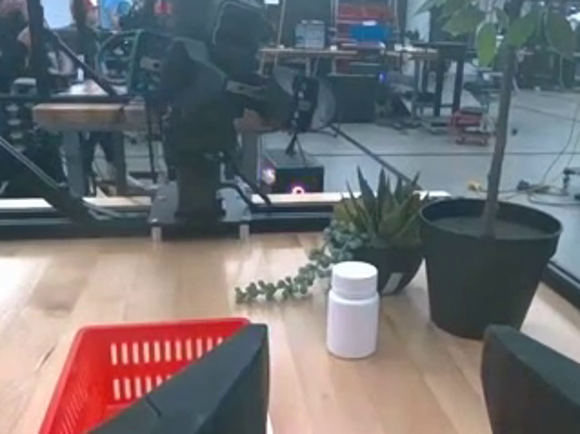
To drag the black plant pot located at column 484, row 271 across to the red basket located at column 128, row 358, does it go up or down in the image?
Answer: Down.
In terms of the image's left and right, which way does the black plant pot located at column 484, row 271 go to reach the red basket located at column 128, row 358?
Answer: Left.
What camera-frame translation would place the bottle located at column 353, row 300 exactly where the black plant pot located at column 484, row 271 is (left/right, up/down, forward/back)?
Answer: Right 10.9 centimetres, up 2.3 centimetres and forward 2.5 centimetres.
Is the bottle located at column 353, row 300 narrower than a width of 2 centimetres?
Answer: No.
